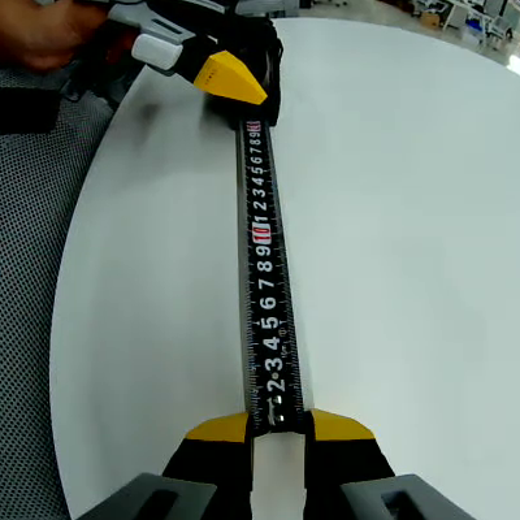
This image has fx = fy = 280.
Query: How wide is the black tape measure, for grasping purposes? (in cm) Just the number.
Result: 2.1
